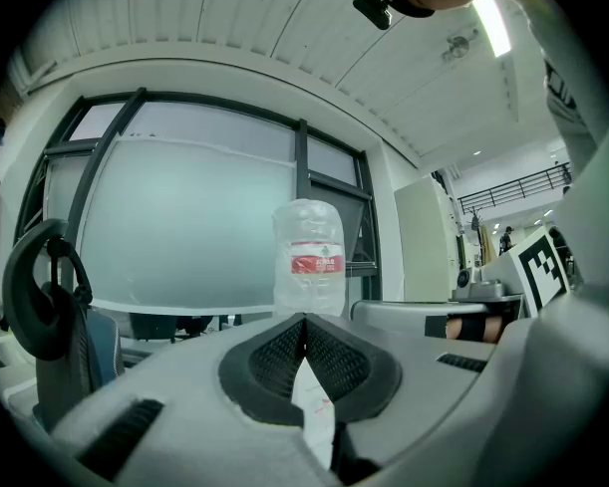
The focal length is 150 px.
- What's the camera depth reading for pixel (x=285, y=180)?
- 122.9 cm
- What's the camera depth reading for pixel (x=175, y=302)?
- 75.0 cm
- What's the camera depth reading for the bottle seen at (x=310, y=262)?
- 47.1 cm
